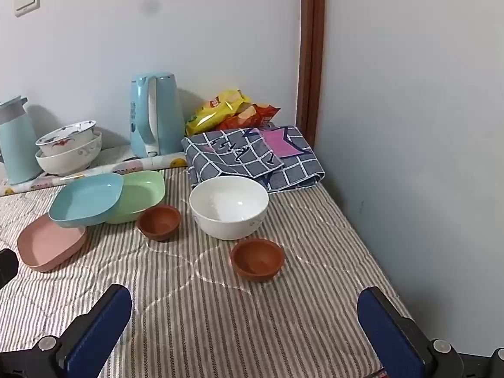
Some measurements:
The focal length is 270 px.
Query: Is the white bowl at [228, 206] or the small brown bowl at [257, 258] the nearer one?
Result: Looks like the small brown bowl.
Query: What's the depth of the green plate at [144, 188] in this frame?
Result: Its depth is about 526 mm.
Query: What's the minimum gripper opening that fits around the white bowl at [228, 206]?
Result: Somewhere near 117 mm.
